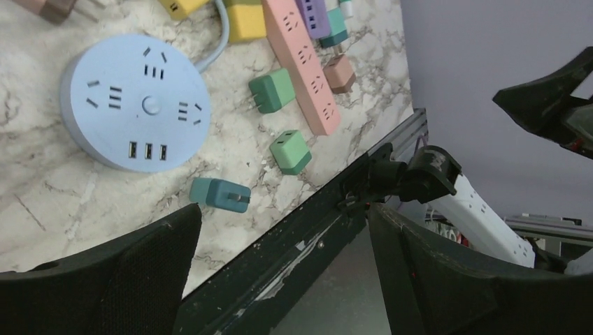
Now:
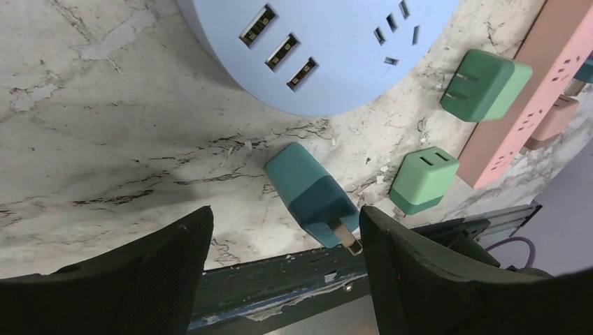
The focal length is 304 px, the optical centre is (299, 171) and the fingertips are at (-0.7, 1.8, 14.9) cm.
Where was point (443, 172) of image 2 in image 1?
[292, 141]
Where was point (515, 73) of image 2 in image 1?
[273, 77]
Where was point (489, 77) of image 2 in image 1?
[263, 88]
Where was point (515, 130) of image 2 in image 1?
[313, 94]
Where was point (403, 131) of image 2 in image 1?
[253, 138]
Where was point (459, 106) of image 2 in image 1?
[266, 107]
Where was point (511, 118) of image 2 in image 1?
[303, 91]
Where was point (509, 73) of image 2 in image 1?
[270, 80]
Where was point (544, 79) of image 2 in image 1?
[297, 66]
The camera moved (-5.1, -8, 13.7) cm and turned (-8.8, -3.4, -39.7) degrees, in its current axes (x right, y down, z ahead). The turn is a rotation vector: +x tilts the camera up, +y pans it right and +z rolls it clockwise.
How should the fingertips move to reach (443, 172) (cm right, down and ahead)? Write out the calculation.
In image 1: (292, 141)
Lens distortion: small
Corrected for the turn = (292, 141) rotated by (8.8, 3.4, 39.7) degrees = (346, 105)
Shift in x = 346 - 443 = -97 px
Pixels from centre = 346 - 299 = 47 px
Depth = (focal length * move right - pixels from centre * move ahead) / shift = (304 * (-5.1) - 47 * 13.7) / (-97) = (-1550.4 - 643.9) / (-97) = -2194.3 / (-97) = 22.6 cm
Right of the camera = (x - centre x) * depth / focal length = (443 - 299) * 22.6 / 304 = 10.7 cm
Down from the camera = (y - centre y) * depth / focal length = (172 - 171) * 22.6 / 304 = 0.1 cm
From the fingertips = (right, down, depth) - fingertips = (10.7, 0.1, 22.6) - (-0.7, 1.8, 14.9) = (11.4, -1.7, 7.7) cm
Would closing now pinch that exact spot? no
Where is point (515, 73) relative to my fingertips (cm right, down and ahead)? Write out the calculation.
In image 1: (273, 77)
Lens distortion: small
Corrected for the turn = (273, 77) rotated by (8.8, 3.4, 39.7) degrees = (375, 38)
Shift in x = 375 - 515 = -140 px
Pixels from centre = 375 - 299 = 76 px
Depth = (focal length * move right - pixels from centre * move ahead) / shift = (304 * (-5.1) - 76 * 13.7) / (-140) = (-1550.4 - 1041.2) / (-140) = -2591.6 / (-140) = 18.5 cm
Right of the camera ≈ 13.3 cm
Down from the camera ≈ -6.0 cm
From the fingertips = (right, down, depth) - fingertips = (13.3, -6.0, 18.5) - (-0.7, 1.8, 14.9) = (14.0, -7.8, 3.6) cm
Would closing now pinch that exact spot? no
